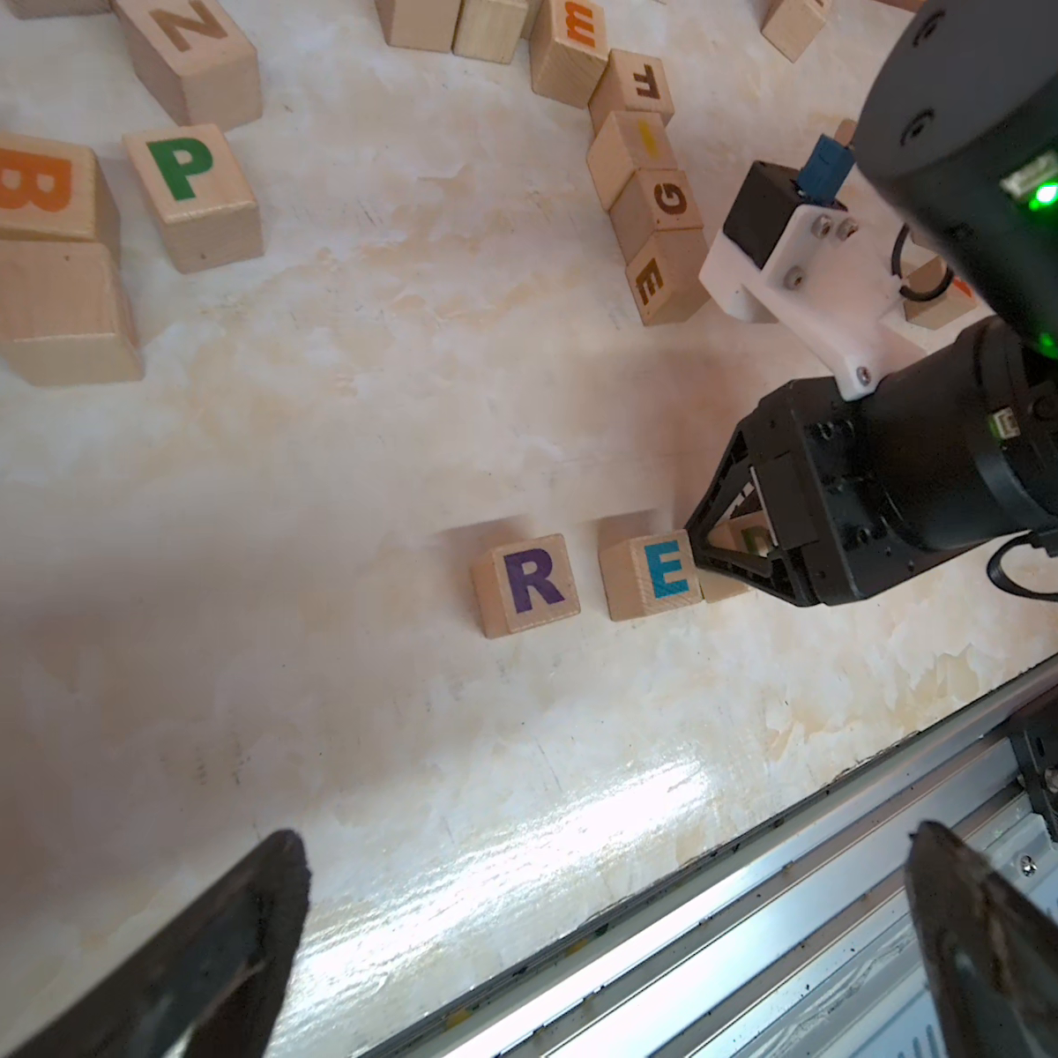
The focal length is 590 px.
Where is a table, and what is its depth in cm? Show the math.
Pixel: (313, 440)
Opposite edges: (434, 55), (434, 1008)
Apparent size = 1008 - 55 = 953 px
Actual size ~ 36.4 cm
Depth = focal length * actual size / apparent size = 590 * 36.4 / 953 = 22.5 cm
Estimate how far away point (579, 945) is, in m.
0.223
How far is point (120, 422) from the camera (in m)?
0.194
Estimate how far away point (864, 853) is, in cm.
28.9
